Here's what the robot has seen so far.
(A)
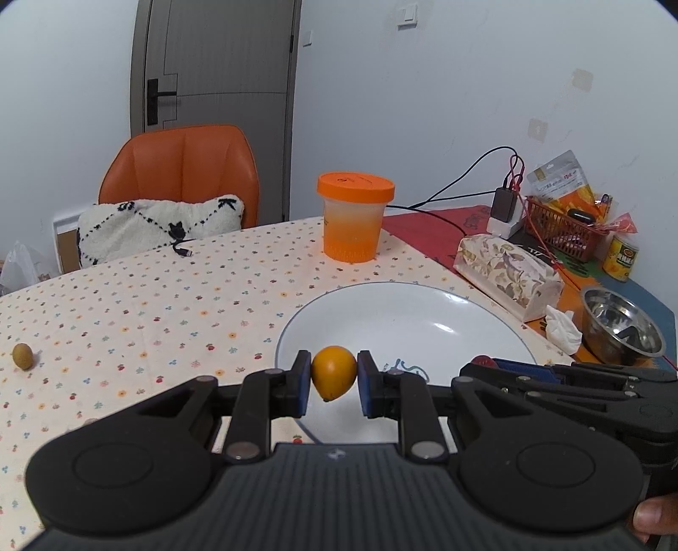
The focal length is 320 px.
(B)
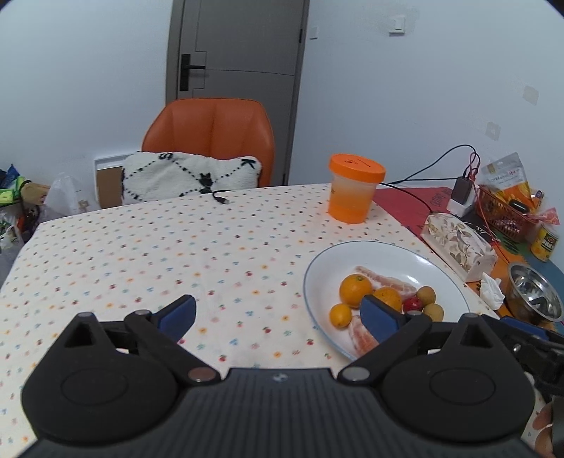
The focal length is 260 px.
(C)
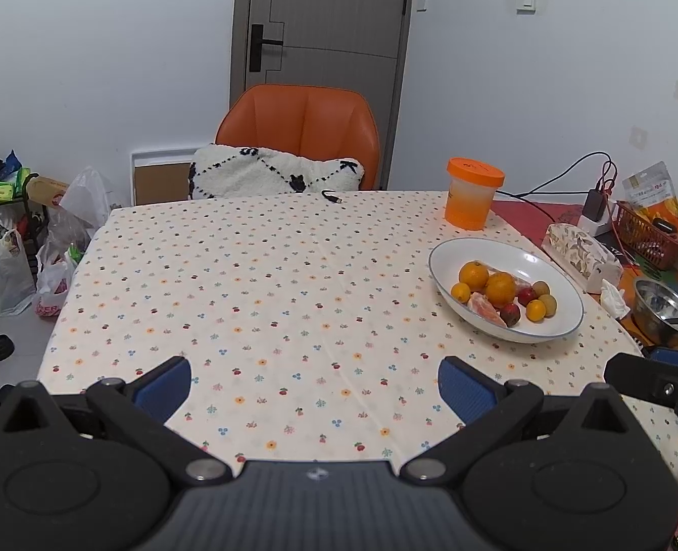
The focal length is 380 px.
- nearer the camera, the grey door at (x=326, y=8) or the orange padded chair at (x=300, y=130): the orange padded chair
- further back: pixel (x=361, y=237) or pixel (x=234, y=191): pixel (x=234, y=191)
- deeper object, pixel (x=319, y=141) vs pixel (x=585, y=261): pixel (x=319, y=141)
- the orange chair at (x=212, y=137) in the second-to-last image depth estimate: 88.5 centimetres
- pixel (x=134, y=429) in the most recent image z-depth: 6.8 centimetres
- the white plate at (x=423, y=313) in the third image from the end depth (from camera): 29.6 centimetres
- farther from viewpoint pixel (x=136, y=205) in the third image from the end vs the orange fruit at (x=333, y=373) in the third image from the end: pixel (x=136, y=205) in the third image from the end
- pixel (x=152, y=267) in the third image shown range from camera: 43.0 centimetres
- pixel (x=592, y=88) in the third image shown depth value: 82.1 centimetres
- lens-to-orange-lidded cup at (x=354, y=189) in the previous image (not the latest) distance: 43.0 centimetres
